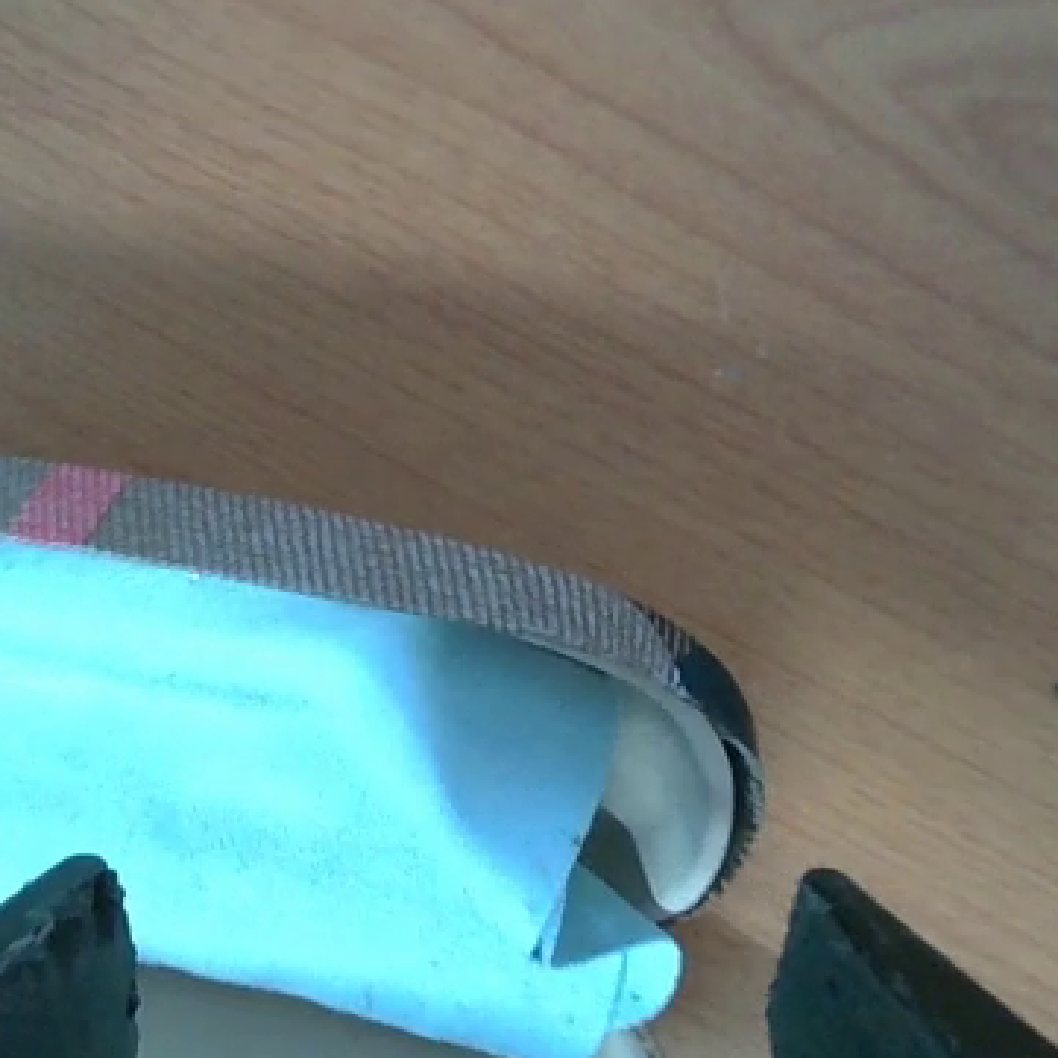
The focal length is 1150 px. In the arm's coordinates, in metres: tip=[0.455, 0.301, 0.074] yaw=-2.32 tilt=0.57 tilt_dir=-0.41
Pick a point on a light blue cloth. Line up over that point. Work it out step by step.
Light blue cloth: at (338, 798)
Going straight down, the gripper lands at: (522, 818)
Gap right in the image ≈ -0.024 m
Gap up in the image ≈ 0.001 m
Image right, in the arm's axes = (cos(yaw), sin(yaw)) = (cos(-2.32), sin(-2.32)) = (-0.681, -0.732)
Image up, in the arm's axes = (-sin(yaw), cos(yaw)) = (0.732, -0.681)
Move = gap right × image right + gap up × image up = -0.024 × (-0.681, -0.732) + 0.001 × (0.732, -0.681) = (0.017, 0.017) m
New position = tip + move = (0.455, 0.301) + (0.017, 0.017) = (0.472, 0.318) m
Length of the move = √(0.017² + 0.017²) = 0.024 m
Lined up before moving (within 0.02 m)? 0.024 ≥ 0.02, so no
